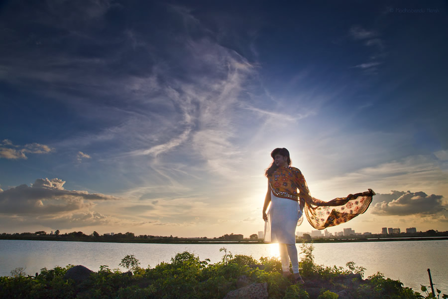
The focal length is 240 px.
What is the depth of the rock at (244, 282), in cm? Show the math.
Edge pixels: (236, 285), (251, 280)
True span ≈ 31.4 cm
Apparent span = sqrt((251 - 236)^2 + (285 - 280)^2) = 16 px
Distance from the camera = focal length * true span / apparent span = 240 * 31.4 / 16 = 471.0 cm
